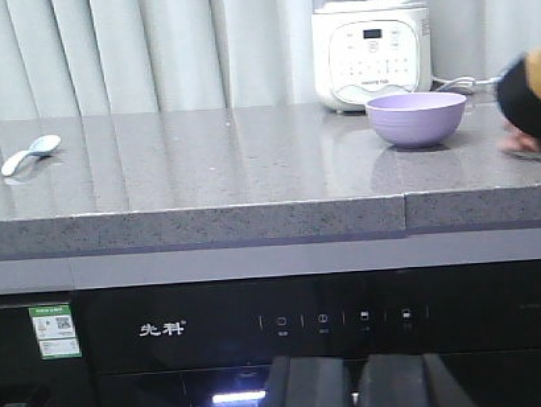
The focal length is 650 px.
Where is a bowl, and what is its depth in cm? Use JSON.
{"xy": [417, 116], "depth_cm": 81.6}
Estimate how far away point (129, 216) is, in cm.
68.7
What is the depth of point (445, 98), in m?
0.908
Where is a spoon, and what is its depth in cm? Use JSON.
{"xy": [36, 149], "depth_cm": 94.5}
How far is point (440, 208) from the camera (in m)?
0.686
